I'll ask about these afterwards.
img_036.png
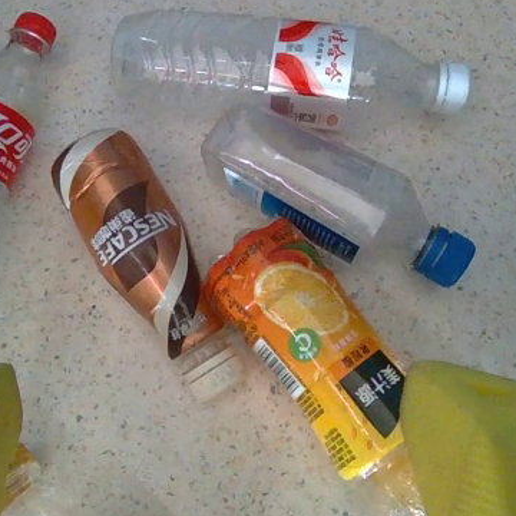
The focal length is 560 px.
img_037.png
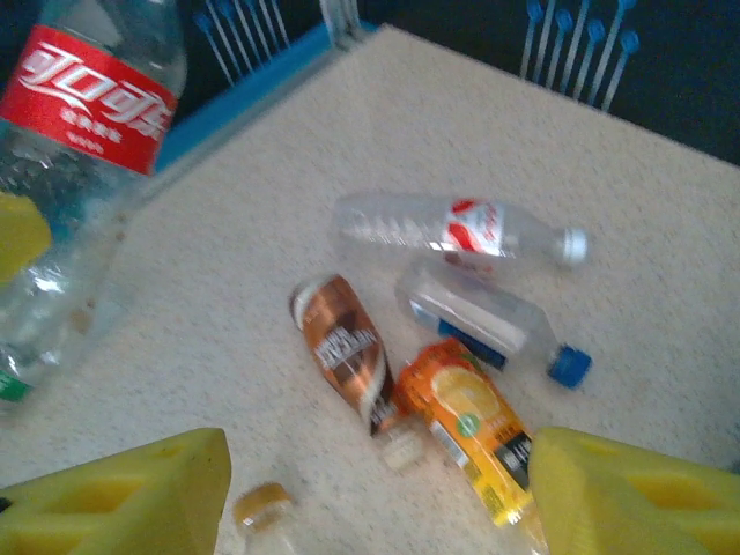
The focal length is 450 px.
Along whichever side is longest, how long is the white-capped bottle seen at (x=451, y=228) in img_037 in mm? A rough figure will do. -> I'd say 227 mm.
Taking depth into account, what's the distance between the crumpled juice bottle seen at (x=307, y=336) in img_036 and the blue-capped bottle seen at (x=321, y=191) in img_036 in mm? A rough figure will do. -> Best guess: 83 mm.
